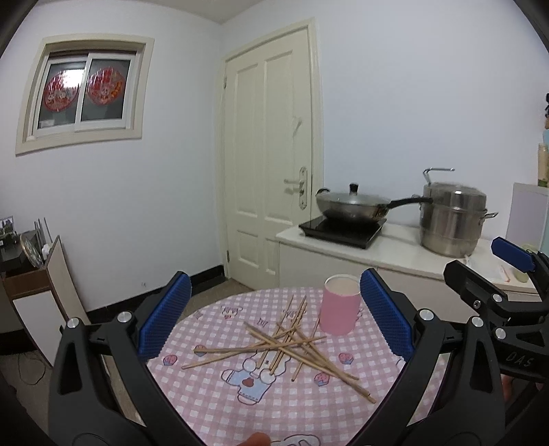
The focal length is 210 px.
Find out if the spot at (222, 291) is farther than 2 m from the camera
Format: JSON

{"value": false}

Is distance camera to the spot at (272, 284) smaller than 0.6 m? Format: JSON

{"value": false}

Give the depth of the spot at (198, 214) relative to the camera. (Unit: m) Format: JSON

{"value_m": 1.70}

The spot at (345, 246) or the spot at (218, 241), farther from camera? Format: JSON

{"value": "spot at (218, 241)"}

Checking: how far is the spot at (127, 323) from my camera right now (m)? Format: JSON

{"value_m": 0.06}

